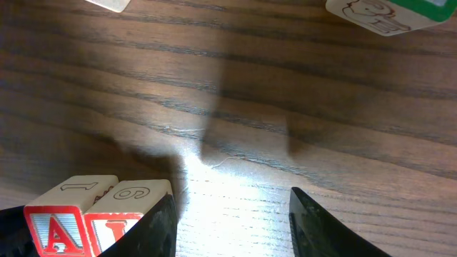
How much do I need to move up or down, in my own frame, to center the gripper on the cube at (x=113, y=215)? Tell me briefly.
0.5 centimetres down relative to the gripper axis.
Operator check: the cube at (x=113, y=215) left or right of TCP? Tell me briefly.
My answer: left.
